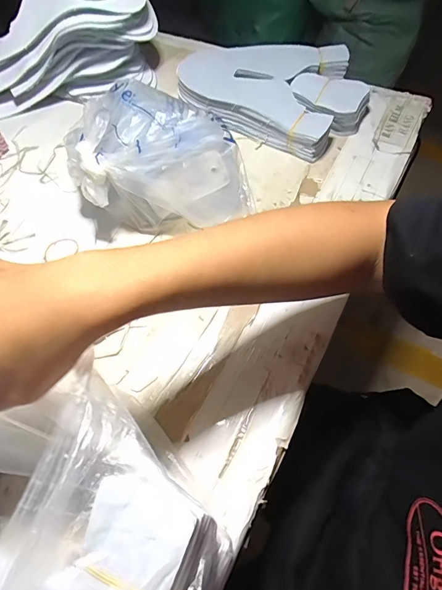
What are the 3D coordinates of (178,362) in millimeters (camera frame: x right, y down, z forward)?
(-45, 71, 404)

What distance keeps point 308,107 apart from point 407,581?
1.931 ft

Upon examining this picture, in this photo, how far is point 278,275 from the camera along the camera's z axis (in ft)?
0.883

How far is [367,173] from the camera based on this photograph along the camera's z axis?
1.801 feet

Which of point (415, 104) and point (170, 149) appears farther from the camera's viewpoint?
point (415, 104)

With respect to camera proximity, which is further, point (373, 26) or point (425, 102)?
point (373, 26)

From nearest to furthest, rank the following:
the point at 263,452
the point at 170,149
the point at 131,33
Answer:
1. the point at 263,452
2. the point at 170,149
3. the point at 131,33

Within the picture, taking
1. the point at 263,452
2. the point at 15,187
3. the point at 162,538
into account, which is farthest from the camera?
the point at 15,187

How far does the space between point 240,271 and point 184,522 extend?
0.152 m

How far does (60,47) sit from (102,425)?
1.959ft

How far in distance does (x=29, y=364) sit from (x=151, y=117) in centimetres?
35.8

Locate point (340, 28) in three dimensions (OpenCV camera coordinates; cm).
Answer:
(54.1, -120.4, 173.2)

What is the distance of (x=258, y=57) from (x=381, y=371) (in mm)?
976

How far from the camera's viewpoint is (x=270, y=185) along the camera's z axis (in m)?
0.547

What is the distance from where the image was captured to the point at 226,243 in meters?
0.261

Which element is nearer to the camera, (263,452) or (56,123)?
(263,452)

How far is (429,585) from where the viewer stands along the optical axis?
28.9 cm

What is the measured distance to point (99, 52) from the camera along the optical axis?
597 mm

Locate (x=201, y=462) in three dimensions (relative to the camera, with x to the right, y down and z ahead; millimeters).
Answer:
(-18, 155, 354)

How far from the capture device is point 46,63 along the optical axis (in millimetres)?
592

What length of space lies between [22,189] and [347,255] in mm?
485

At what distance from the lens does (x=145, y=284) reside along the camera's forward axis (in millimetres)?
231

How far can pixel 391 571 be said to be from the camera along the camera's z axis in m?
0.322
